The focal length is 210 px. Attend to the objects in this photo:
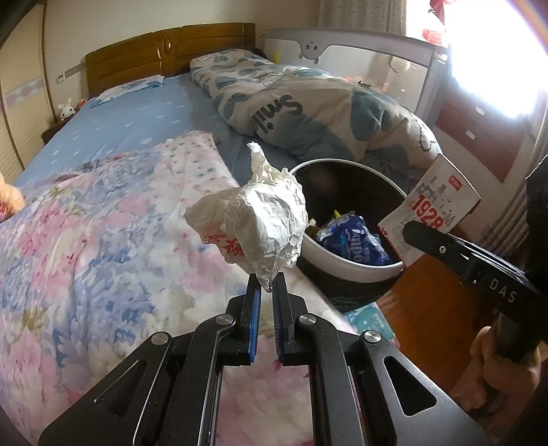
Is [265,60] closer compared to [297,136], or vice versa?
[297,136]

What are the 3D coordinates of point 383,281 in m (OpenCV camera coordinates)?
(0.135, 0.063, 0.207)

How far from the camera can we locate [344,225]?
0.207 m

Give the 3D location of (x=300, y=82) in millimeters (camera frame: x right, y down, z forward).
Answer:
(90, -351, 430)

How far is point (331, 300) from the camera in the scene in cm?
22.8

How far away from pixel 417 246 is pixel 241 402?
6.90 inches

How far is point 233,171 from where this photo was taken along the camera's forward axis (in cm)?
41.6

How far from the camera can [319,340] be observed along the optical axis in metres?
0.066

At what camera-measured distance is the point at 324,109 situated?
403 millimetres

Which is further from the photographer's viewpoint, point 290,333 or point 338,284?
point 338,284

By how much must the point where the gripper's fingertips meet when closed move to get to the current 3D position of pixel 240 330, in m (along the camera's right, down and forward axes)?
(-0.009, 0.007, -0.054)

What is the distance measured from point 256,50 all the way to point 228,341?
237.0cm

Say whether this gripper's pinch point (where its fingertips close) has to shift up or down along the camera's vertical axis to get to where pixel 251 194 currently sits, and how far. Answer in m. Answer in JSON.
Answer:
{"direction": "up", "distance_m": 0.048}

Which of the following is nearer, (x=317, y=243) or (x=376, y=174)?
(x=317, y=243)

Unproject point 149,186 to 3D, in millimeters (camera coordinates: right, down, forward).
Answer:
(-177, -60, 288)

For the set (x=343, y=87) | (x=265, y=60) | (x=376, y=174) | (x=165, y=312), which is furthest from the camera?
(x=265, y=60)

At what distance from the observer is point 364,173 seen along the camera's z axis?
315 mm

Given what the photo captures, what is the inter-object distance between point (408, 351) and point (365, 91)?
1010 millimetres

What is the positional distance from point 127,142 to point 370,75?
42.25 inches

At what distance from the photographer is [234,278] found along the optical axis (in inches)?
7.64

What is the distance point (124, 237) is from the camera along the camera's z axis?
0.722ft

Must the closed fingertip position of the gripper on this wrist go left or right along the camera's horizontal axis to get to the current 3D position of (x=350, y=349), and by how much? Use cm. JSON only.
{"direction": "right", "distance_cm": 3.3}

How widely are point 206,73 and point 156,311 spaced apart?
141.4cm

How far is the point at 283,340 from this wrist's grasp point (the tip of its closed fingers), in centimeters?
6.0

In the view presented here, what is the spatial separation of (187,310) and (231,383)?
7.5cm

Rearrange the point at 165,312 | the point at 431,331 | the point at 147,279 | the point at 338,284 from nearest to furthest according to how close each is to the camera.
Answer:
the point at 165,312
the point at 147,279
the point at 338,284
the point at 431,331

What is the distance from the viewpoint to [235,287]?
0.617ft
